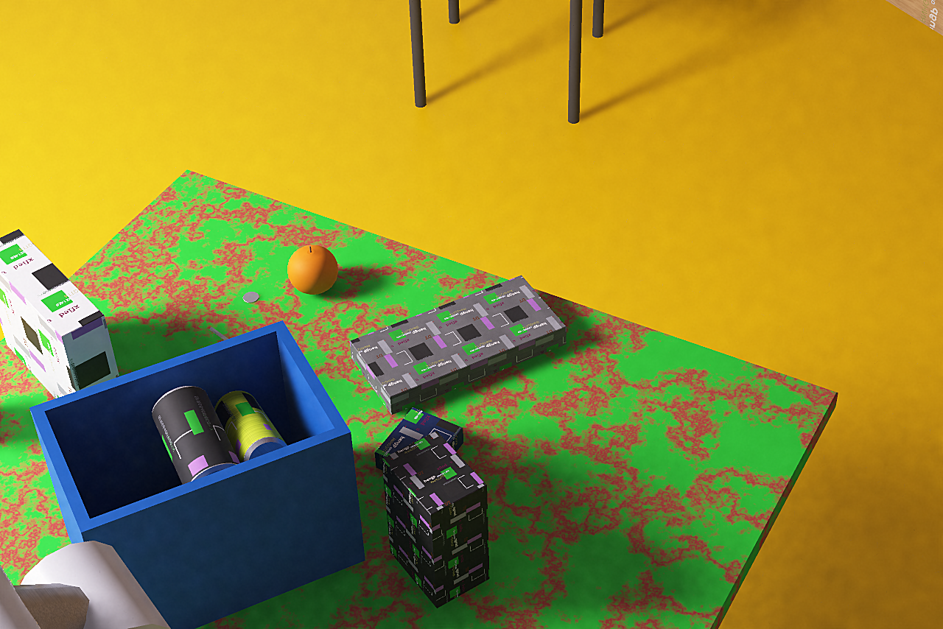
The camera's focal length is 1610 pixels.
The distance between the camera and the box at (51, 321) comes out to 1.95m.
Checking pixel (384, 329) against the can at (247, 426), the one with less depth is the can at (247, 426).
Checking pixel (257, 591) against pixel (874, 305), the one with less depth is pixel (257, 591).
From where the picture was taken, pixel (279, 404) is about 1.93m away.
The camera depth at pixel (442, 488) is 1.75m.
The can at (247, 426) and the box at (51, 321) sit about 0.32m from each other.
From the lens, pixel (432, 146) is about 3.82m away.
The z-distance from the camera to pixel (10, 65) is 4.12m.
